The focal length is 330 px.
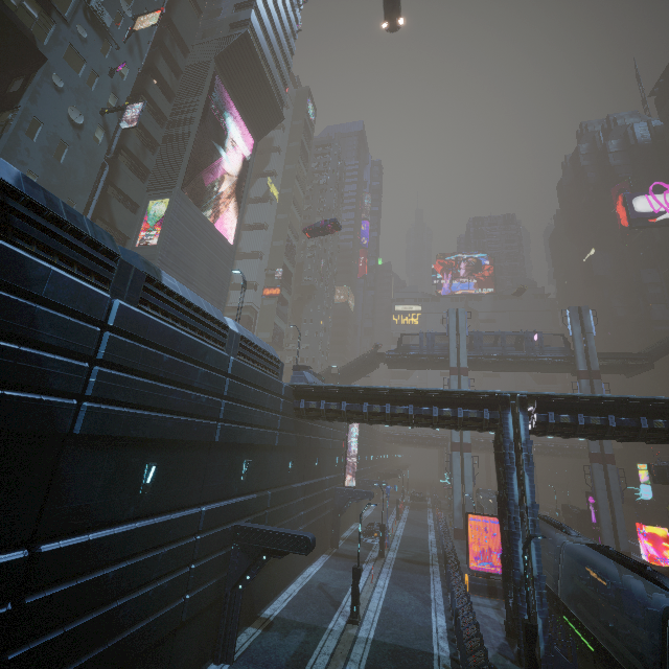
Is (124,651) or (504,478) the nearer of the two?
(124,651)

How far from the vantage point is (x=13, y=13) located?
17531 mm

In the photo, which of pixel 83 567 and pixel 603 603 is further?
pixel 603 603

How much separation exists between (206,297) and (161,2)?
24.2 meters

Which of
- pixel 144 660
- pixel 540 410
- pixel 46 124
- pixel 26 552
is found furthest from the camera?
pixel 46 124

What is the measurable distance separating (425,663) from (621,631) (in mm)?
8849

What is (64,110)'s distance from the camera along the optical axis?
20.0 m

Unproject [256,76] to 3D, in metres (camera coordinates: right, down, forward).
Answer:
(-8.16, -26.99, 35.03)

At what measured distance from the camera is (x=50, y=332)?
24.8ft

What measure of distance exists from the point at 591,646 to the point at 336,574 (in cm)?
1494

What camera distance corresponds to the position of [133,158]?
26984 millimetres

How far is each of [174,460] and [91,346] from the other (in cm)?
512

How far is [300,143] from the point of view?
69.4 meters

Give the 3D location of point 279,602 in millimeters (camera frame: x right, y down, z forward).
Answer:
(-3086, 15079, 18812)

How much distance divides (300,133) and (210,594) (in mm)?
77725

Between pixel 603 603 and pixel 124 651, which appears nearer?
pixel 124 651

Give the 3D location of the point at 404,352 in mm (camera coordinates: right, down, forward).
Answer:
(9475, 2493, 45594)

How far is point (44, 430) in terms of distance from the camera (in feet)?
24.3

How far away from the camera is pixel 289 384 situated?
21.1m

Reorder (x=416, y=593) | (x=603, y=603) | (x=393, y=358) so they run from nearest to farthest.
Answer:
1. (x=603, y=603)
2. (x=416, y=593)
3. (x=393, y=358)

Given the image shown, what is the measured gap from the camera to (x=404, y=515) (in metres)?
47.5

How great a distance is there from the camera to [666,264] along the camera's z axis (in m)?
66.3

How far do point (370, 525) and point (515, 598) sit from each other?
72.8 feet
